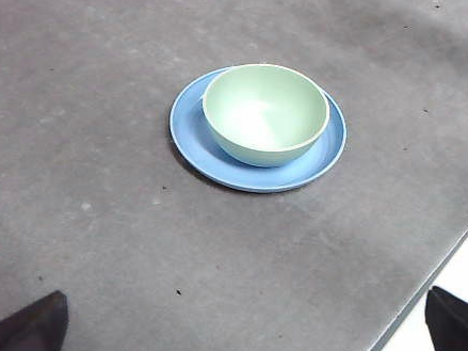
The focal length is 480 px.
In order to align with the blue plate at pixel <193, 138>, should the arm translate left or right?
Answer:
left
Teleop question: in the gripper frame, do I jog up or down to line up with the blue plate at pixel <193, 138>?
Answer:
down
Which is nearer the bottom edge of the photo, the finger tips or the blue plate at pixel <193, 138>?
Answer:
the finger tips
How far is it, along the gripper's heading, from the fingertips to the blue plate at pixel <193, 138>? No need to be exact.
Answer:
42cm
